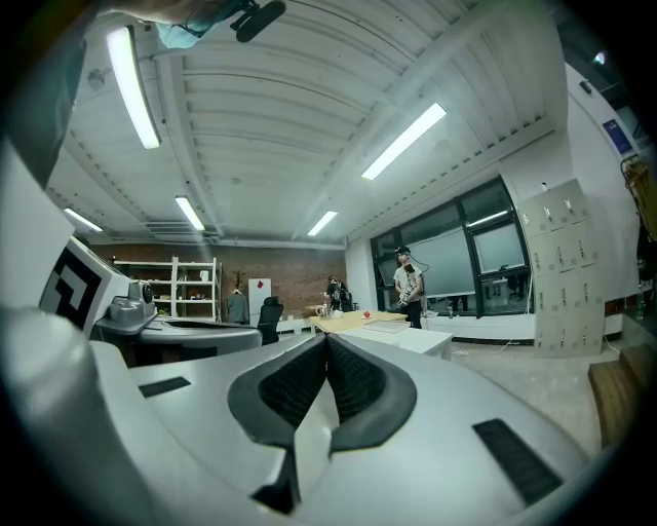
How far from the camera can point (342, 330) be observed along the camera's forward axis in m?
1.37

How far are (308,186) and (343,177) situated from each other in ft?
1.95

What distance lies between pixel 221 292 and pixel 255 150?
3.46 metres

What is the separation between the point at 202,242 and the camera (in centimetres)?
346.4

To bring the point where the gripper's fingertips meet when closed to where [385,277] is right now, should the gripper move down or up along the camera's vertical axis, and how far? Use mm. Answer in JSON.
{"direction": "down", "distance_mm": 491}

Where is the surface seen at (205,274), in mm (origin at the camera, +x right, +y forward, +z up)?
(-2788, 2981, -378)

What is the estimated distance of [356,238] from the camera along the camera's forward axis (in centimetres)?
471.7

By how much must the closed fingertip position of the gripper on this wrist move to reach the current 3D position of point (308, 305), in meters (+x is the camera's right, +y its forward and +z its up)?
(-0.583, 4.308, -1.337)

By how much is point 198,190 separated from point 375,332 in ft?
9.41

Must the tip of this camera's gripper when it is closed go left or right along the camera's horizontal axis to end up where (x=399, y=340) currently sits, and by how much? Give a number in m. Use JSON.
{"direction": "right", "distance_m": 0.477}

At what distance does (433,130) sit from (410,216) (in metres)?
1.99

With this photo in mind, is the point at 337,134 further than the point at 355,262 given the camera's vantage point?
No

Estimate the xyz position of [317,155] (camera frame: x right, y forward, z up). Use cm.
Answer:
(-14.3, 182.4, 134.9)

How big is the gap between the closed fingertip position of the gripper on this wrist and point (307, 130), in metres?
2.00

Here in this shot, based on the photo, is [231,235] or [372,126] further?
[231,235]

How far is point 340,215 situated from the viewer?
362.9 cm

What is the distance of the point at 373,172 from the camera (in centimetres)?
171.6

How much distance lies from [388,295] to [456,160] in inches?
134.73

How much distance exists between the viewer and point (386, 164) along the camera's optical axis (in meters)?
1.58

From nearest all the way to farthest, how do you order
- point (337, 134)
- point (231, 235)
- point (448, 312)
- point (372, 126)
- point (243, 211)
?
1. point (372, 126)
2. point (337, 134)
3. point (448, 312)
4. point (243, 211)
5. point (231, 235)

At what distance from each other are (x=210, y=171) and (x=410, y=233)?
405.7 centimetres

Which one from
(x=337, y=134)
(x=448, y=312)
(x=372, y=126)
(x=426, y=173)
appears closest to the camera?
(x=372, y=126)

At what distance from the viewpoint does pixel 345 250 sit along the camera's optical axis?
17.373 ft

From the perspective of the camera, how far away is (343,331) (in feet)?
4.35

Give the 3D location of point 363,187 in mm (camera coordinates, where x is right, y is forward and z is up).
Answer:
(629, 2593, 1261)

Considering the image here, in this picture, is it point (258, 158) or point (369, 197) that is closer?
point (258, 158)

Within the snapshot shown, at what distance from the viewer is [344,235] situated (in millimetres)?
5064
